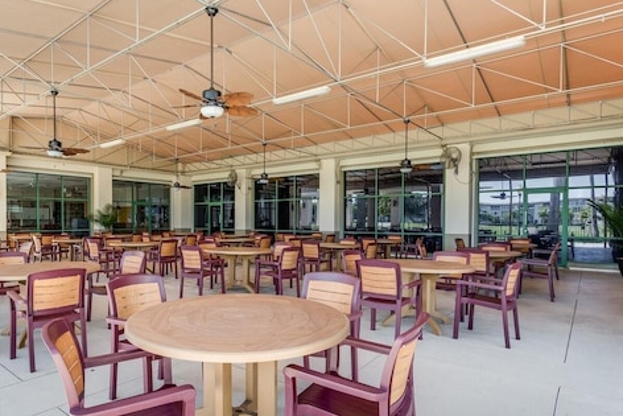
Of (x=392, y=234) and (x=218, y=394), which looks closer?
(x=218, y=394)

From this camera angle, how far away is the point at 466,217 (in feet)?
38.9

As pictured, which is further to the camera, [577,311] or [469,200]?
[469,200]

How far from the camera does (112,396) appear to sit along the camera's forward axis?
2.62 metres

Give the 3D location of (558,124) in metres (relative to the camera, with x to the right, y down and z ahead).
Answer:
(6.26, -2.10, 10.73)

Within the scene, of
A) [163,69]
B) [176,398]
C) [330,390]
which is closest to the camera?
[176,398]

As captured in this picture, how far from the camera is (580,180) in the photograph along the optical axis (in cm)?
1105

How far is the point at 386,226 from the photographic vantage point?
538 inches

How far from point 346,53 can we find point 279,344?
7500 millimetres

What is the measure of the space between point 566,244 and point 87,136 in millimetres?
16229

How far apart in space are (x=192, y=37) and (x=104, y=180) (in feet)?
33.4

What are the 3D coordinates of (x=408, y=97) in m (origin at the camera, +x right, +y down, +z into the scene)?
(2.42, -2.81, 10.32)

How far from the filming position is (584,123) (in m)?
10.4

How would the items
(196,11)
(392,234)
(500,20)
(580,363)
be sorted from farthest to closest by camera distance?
(392,234)
(500,20)
(196,11)
(580,363)

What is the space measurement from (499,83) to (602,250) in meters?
5.17

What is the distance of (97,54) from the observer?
7642 millimetres

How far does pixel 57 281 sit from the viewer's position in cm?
319

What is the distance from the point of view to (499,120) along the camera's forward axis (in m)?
11.6

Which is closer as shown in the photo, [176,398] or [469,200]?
[176,398]

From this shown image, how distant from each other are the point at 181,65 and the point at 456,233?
29.2 ft

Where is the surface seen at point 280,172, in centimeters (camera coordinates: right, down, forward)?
(-133, -143, 1583)

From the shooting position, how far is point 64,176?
14.0 meters

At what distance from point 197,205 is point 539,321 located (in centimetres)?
1568
